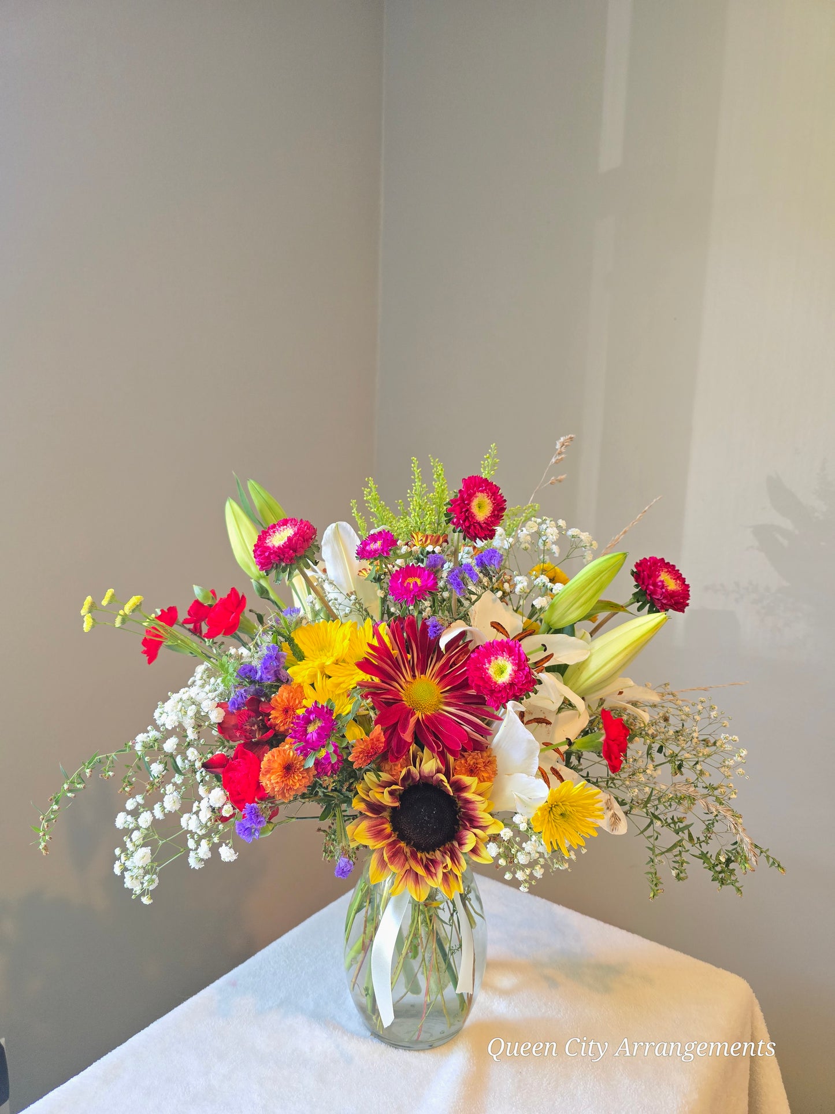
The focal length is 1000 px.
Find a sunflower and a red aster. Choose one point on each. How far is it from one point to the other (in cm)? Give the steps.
Sunflower: pixel (422, 824), depth ≈ 82.9 cm
Red aster: pixel (425, 692), depth ≈ 82.9 cm
Offset across the image ≈ 11.0 cm
Depth offset = 82.9 − 82.9 = 0.0 cm
Distance = √(offset across the image² + depth offset²) = √(11.0² + 0.0²) = 11.0 cm
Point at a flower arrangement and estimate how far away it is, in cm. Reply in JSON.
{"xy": [421, 700], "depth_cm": 82.8}
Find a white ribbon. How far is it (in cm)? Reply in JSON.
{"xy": [386, 954], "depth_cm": 88.9}
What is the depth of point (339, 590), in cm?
93.3
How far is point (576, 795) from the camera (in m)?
0.825
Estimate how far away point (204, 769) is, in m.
0.846
